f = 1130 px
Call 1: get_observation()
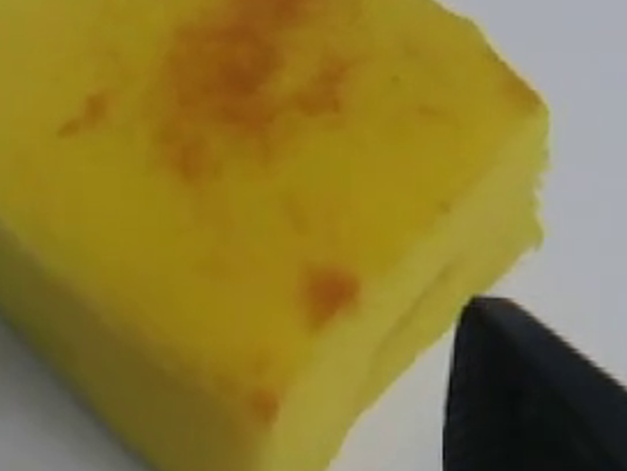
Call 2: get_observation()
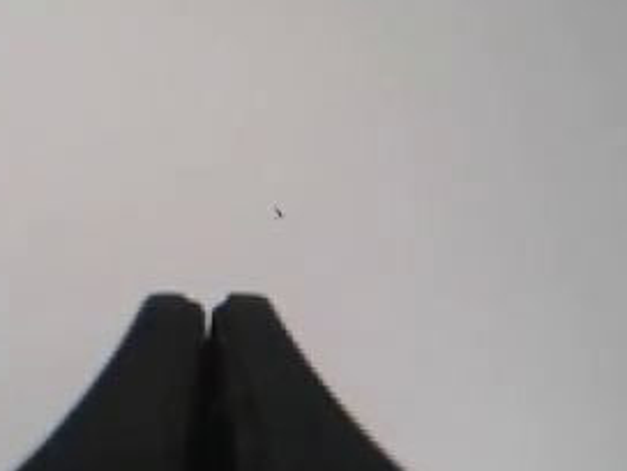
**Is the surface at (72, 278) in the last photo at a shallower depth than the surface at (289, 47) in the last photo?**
Yes.

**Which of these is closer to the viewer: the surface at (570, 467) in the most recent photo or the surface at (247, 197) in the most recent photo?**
The surface at (570, 467) in the most recent photo is nearer the lens.

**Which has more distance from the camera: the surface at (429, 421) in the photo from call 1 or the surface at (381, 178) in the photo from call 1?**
My answer is the surface at (429, 421) in the photo from call 1.

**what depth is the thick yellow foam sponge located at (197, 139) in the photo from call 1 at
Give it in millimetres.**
Depth: 221 mm.

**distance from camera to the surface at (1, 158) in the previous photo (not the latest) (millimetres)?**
About 216 mm from the camera.

